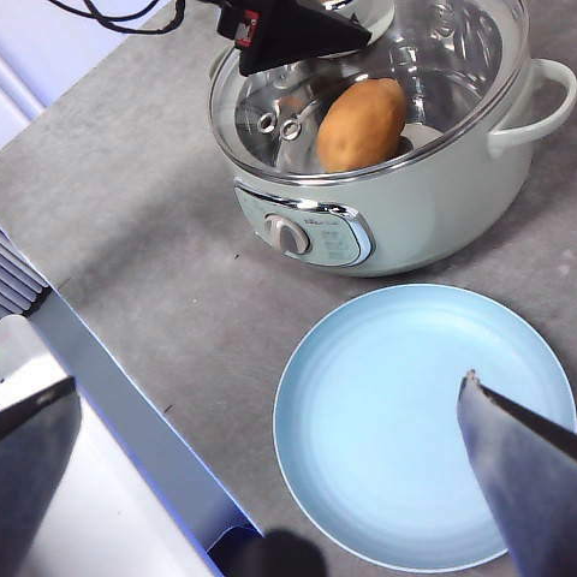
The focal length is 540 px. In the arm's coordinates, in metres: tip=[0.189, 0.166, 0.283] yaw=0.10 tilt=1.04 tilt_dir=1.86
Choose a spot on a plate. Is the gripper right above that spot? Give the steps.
Plate: at (370, 447)
Where the gripper would land: (394, 575)
Error right in the image ≈ -0.006 m
Error up in the image ≈ 0.080 m
Image right, in the arm's axes = (cos(yaw), sin(yaw)) = (cos(0.10), sin(0.10)) = (0.995, 0.100)
Image up, in the arm's axes = (-sin(yaw), cos(yaw)) = (-0.100, 0.995)
Move = error right × image right + error up × image up = -0.006 × (0.995, 0.100) + 0.080 × (-0.100, 0.995) = (-0.014, 0.079) m
New position = tip + move = (0.189, 0.166) + (-0.014, 0.079) = (0.175, 0.245) m
Length of the move = √((-0.014)² + 0.079²) = 0.080 m
Lined up (within 0.02 m)? 0.080 ≥ 0.02, so no
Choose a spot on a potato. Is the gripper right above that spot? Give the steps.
Potato: at (360, 132)
Where the gripper would land: (394, 575)
Error right in the image ≈ 0.024 m, after correcting for the viewing angle (in raw pixels, the point is left of the landing spot)
Error up in the image ≈ 0.286 m
Image right, in the arm's axes = (cos(yaw), sin(yaw)) = (cos(0.10), sin(0.10)) = (0.995, 0.100)
Image up, in the arm's axes = (-sin(yaw), cos(yaw)) = (-0.100, 0.995)
Move = error right × image right + error up × image up = 0.024 × (0.995, 0.100) + 0.286 × (-0.100, 0.995) = (-0.005, 0.287) m
New position = tip + move = (0.189, 0.166) + (-0.005, 0.287) = (0.184, 0.453) m
Length of the move = √((-0.005)² + 0.287²) = 0.287 m
Lined up (within 0.02 m)? 0.287 ≥ 0.02, so no
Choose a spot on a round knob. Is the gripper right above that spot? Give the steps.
Round knob: at (287, 237)
Where the gripper would land: (394, 575)
Error right in the image ≈ -0.042 m
Error up in the image ≈ 0.215 m
Image right, in the arm's axes = (cos(yaw), sin(yaw)) = (cos(0.10), sin(0.10)) = (0.995, 0.100)
Image up, in the arm's axes = (-sin(yaw), cos(yaw)) = (-0.100, 0.995)
Move = error right × image right + error up × image up = -0.042 × (0.995, 0.100) + 0.215 × (-0.100, 0.995) = (-0.063, 0.210) m
New position = tip + move = (0.189, 0.166) + (-0.063, 0.210) = (0.126, 0.376) m
Length of the move = √((-0.063)² + 0.210²) = 0.219 m
Lined up (within 0.02 m)? 0.219 ≥ 0.02, so no
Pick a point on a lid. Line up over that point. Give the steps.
Lid: at (452, 53)
Where the gripper would land: (394, 575)
Error right in the image ≈ 0.108 m
Error up in the image ≈ 0.372 m
Image right, in the arm's axes = (cos(yaw), sin(yaw)) = (cos(0.10), sin(0.10)) = (0.995, 0.100)
Image up, in the arm's axes = (-sin(yaw), cos(yaw)) = (-0.100, 0.995)
Move = error right × image right + error up × image up = 0.108 × (0.995, 0.100) + 0.372 × (-0.100, 0.995) = (0.070, 0.381) m
New position = tip + move = (0.189, 0.166) + (0.070, 0.381) = (0.259, 0.547) m
Length of the move = √(0.070² + 0.381²) = 0.387 m
Lined up already (within 0.02 m)? 0.387 ≥ 0.02, so no
